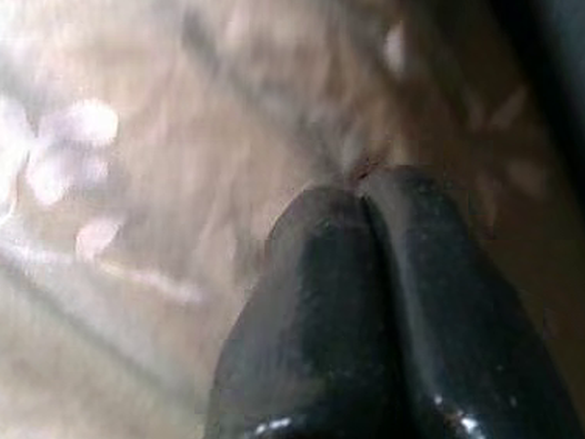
In this image, the depth of point (56, 242) is roughly 0.14 meters.
The camera's distance to point (193, 84) comes out to 0.16 meters.
From the viewpoint of this photo, point (176, 112) is 0.15 meters away.
The camera's distance to point (185, 430) comes out to 0.13 meters.
A straight line from point (176, 112) to point (193, 84) would be 0.01 meters long.
The range from the camera to point (360, 8) is 0.17 meters.
From point (150, 92) to point (52, 7) it is 0.04 meters.
Seen from the camera, point (52, 7) lies at a depth of 0.17 meters.
